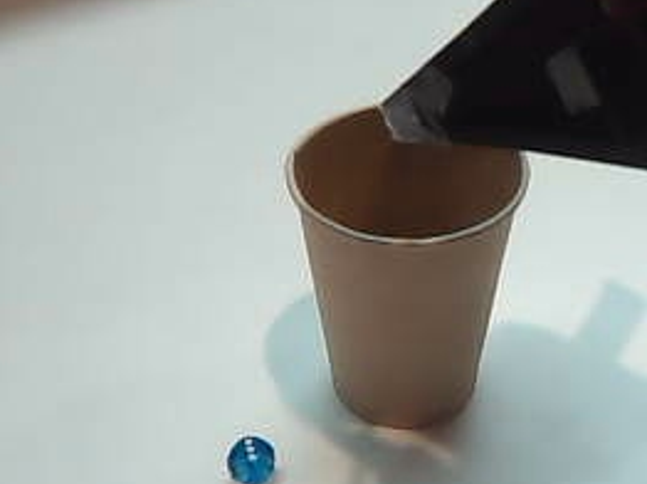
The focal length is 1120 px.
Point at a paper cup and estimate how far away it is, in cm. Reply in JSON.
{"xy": [406, 218], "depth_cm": 39.5}
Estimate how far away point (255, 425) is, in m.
0.39
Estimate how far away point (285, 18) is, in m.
0.59
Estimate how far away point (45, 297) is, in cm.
42.6
